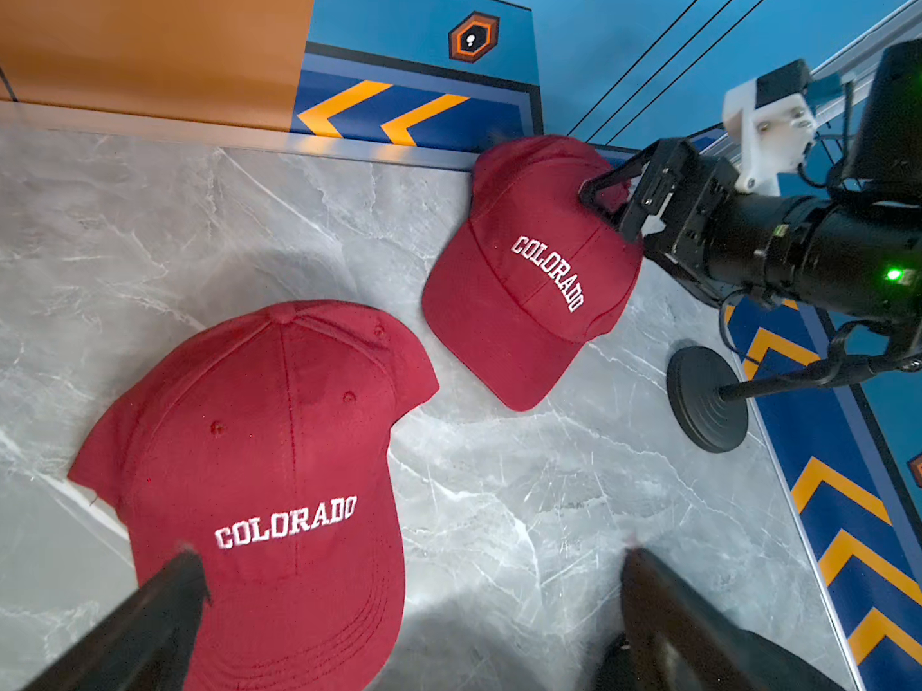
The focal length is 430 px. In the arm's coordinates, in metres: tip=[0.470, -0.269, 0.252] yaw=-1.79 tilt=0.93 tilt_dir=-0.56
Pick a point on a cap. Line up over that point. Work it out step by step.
Cap: at (234, 458)
Going straight down, the gripper lands at: (291, 540)
Error right in the picture: about -0.036 m
Error up in the picture: about 0.037 m
Picture right, in the arm's axes = (cos(yaw), sin(yaw)) = (cos(-1.79), sin(-1.79)) = (-0.217, -0.976)
Picture up, in the arm's axes = (-sin(yaw), cos(yaw)) = (0.976, -0.217)
Move = error right * picture right + error up * picture up = -0.036 * (-0.217, -0.976) + 0.037 * (0.976, -0.217) = (0.044, 0.027) m
New position = tip + move = (0.470, -0.269) + (0.044, 0.027) = (0.514, -0.242) m
Distance to move = sqrt(0.044^2 + 0.027^2) = 0.052 m
Already lined up (within 0.02 m)? 0.052 >= 0.02, so no
